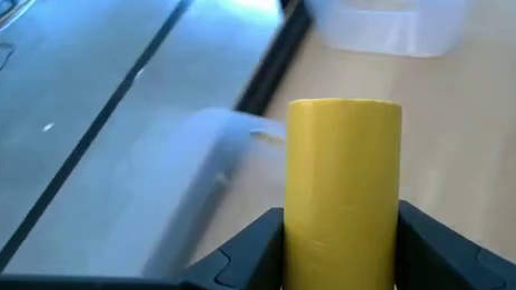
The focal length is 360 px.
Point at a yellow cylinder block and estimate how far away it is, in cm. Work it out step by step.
Pixel: (341, 235)
Edge pixels: (284, 224), (396, 228)
Apparent span = √((396 - 284)² + (228 - 224)²) = 112 px
Physical span ≈ 2.8 cm
Distance = focal length · physical span / apparent span = 360 · 2.8 / 112 = 9.0 cm
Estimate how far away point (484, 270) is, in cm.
6.4
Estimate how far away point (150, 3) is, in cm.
200.2
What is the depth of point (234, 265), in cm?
6.6
